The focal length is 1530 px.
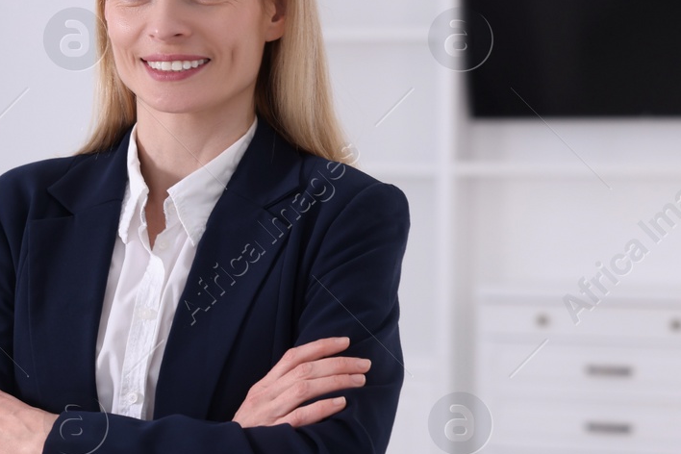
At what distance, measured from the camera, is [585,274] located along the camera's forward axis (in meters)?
4.95

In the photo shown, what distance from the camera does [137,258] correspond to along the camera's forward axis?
1518 mm

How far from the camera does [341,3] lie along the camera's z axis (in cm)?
509

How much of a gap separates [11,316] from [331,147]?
14.8 inches

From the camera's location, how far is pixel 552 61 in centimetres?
490

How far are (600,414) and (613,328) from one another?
0.26m

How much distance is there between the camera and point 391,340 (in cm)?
153

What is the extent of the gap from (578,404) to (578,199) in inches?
28.2

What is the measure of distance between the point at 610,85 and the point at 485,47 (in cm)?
41

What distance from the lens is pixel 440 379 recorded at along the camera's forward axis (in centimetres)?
481

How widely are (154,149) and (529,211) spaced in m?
3.54

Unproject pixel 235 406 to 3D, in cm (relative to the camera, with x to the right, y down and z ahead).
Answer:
(-10, 17, 147)

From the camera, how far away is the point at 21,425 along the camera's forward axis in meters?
1.48

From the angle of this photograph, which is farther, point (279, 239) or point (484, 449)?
point (484, 449)

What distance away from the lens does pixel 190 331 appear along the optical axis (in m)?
1.46

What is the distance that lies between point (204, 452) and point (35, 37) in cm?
355

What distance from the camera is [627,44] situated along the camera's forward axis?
483 centimetres

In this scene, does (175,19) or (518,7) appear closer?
(175,19)

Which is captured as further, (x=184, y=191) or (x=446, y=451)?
(x=446, y=451)

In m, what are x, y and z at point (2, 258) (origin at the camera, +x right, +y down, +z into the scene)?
(-0.35, 0.03, 1.56)

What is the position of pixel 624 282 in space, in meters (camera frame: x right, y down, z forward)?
(0.90, 0.17, 4.89)
